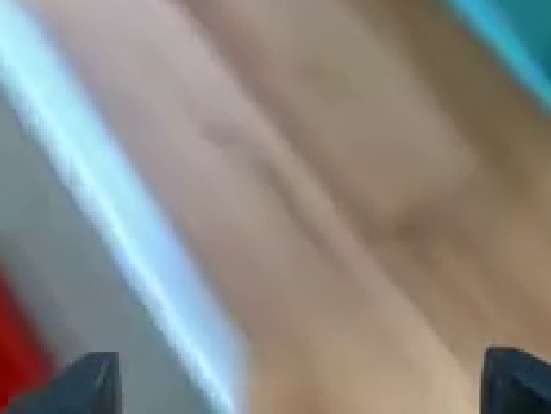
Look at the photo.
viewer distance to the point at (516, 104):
271 millimeters
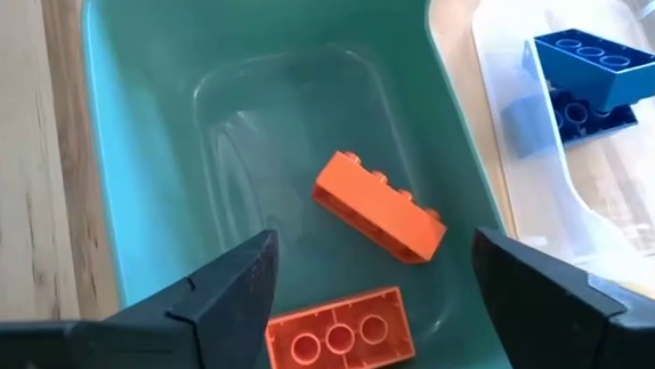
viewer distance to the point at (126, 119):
148 millimeters
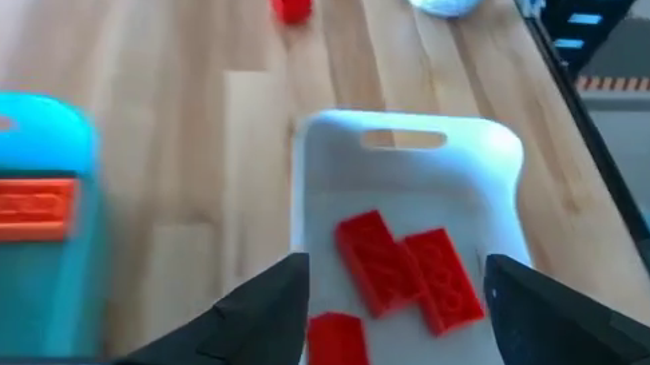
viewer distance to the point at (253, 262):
282 millimeters
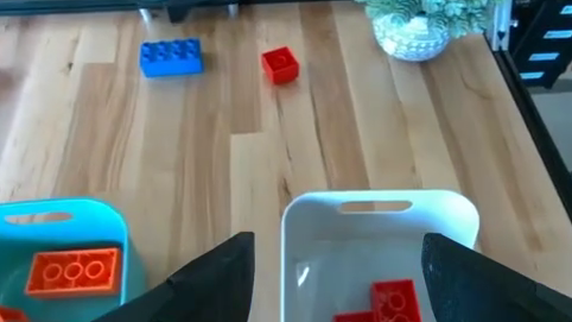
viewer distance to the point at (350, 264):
318 millimeters
